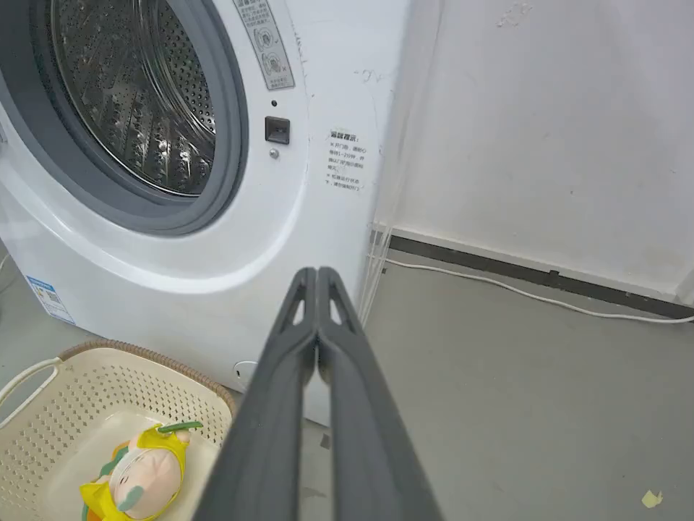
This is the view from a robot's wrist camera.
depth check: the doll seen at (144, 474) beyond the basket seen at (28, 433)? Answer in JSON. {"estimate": false}
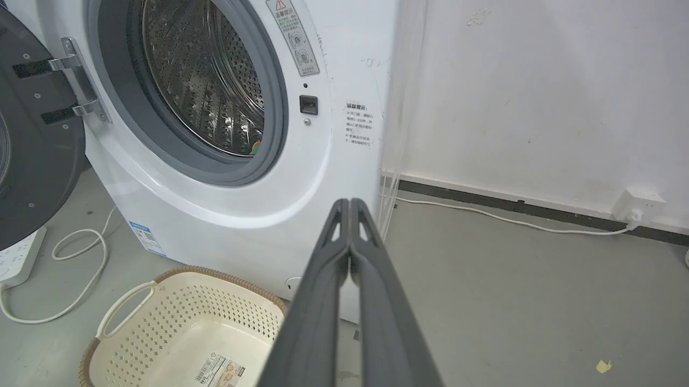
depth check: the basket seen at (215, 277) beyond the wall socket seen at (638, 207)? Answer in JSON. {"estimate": false}
